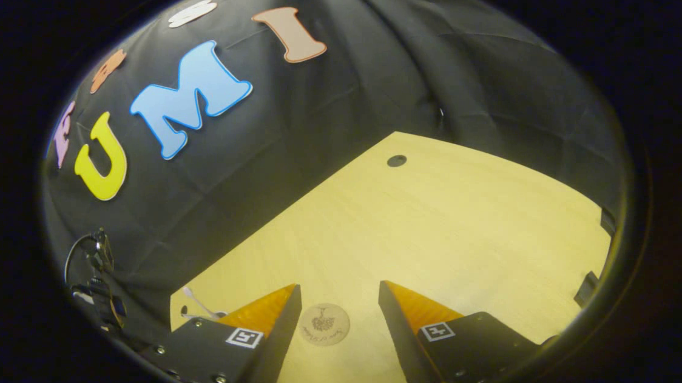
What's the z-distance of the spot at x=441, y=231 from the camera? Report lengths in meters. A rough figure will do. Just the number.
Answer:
0.32
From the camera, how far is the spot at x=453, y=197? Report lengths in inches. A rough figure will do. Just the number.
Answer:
14
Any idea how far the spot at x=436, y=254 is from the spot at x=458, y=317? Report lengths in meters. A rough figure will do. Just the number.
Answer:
0.24
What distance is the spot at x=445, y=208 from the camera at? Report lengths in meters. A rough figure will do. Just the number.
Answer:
0.35
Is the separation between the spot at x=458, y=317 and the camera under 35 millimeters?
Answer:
No.
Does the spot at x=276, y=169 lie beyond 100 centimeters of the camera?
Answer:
No.
